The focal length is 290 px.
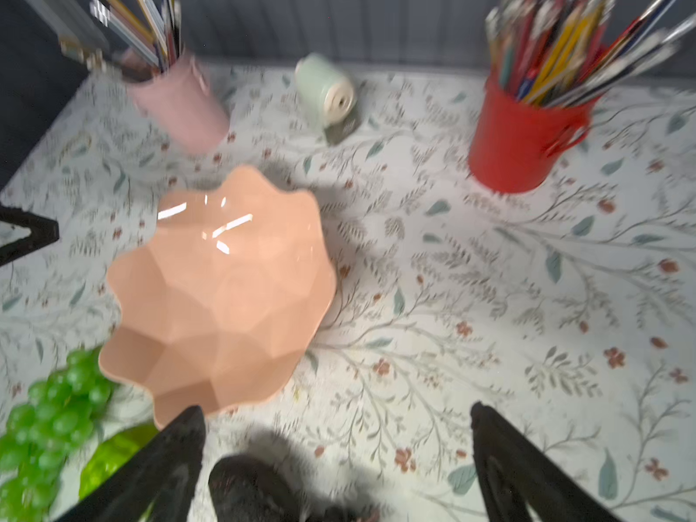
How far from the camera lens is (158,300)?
0.34 metres

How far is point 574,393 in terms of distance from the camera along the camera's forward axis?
26.8 centimetres

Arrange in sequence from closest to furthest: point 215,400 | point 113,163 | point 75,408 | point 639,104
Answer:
point 215,400 → point 75,408 → point 639,104 → point 113,163

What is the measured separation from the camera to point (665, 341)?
0.887 ft

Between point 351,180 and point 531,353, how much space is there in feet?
0.88

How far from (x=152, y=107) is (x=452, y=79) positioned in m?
0.41

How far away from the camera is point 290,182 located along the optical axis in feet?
1.32

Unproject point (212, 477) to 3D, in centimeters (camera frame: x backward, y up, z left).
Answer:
(-25.4, -17.4, 11.6)

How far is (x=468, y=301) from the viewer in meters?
0.31

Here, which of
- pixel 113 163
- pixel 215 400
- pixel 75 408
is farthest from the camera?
pixel 113 163

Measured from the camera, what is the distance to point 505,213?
0.34 m

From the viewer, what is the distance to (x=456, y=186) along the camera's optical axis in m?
0.36

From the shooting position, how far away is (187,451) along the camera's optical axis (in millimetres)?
84

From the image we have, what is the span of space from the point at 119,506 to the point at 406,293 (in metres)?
0.28

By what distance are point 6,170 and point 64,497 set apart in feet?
1.87

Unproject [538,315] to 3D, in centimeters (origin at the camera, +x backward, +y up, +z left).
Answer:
(-29.4, -5.0, -18.7)

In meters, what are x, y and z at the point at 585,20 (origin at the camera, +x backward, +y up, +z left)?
(-0.194, 0.148, -0.157)

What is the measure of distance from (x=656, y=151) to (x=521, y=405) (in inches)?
12.13

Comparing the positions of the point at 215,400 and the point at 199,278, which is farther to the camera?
the point at 199,278

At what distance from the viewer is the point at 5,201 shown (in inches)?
19.16

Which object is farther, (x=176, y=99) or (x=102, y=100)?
(x=102, y=100)

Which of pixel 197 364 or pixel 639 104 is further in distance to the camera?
pixel 639 104

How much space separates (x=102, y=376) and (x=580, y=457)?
467 millimetres
